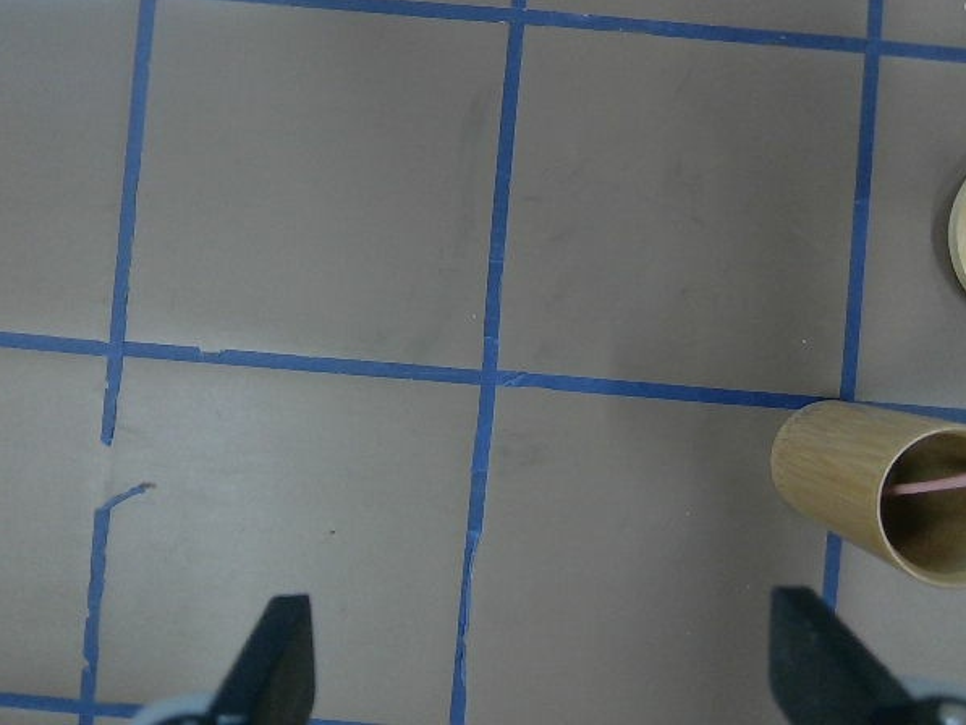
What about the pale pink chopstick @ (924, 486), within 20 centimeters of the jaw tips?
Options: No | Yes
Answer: No
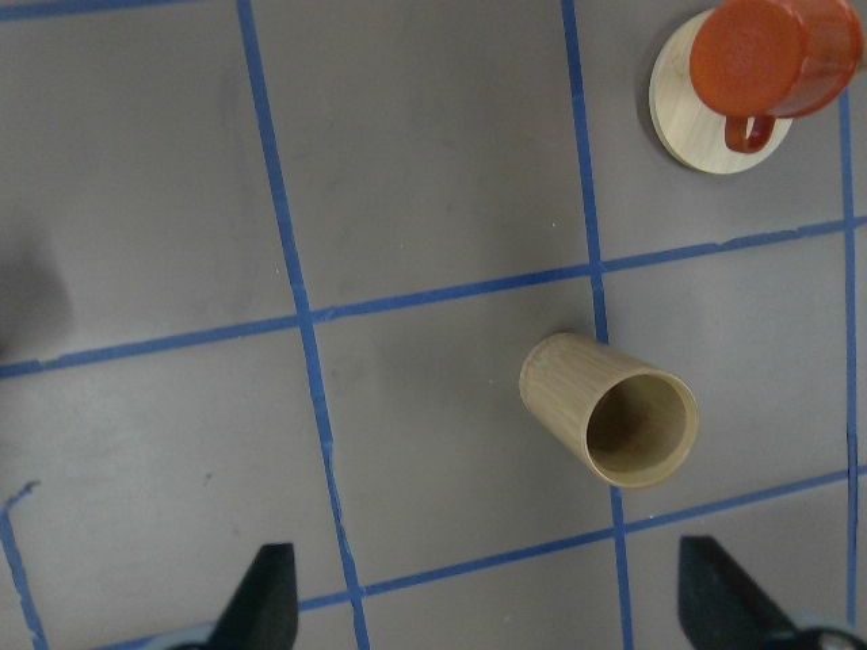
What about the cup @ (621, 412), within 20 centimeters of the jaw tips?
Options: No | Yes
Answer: No
